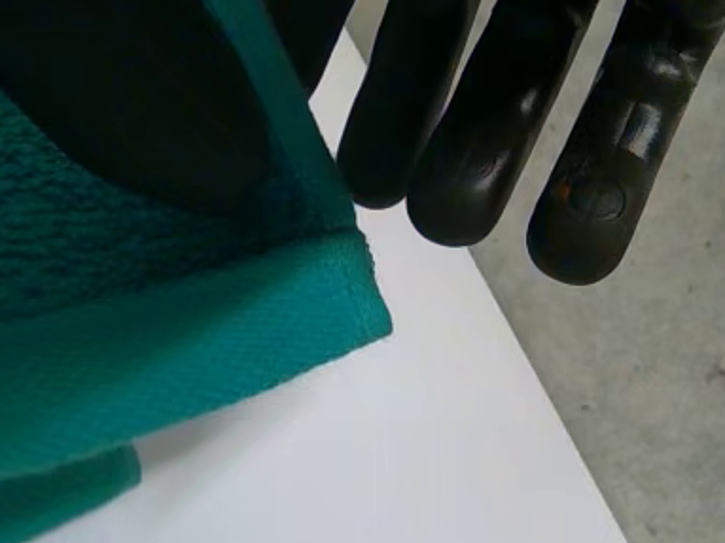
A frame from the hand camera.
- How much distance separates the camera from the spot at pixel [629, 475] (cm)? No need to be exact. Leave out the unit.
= 52
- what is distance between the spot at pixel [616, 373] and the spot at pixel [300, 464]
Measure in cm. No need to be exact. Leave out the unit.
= 34
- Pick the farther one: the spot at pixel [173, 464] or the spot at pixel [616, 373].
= spot at pixel [616, 373]
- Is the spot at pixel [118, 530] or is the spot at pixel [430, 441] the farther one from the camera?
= spot at pixel [430, 441]
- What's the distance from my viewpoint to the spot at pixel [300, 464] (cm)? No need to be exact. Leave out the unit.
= 23
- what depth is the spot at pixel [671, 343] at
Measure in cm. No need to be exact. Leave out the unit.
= 49
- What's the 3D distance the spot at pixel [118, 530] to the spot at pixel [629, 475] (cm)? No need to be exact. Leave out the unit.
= 43
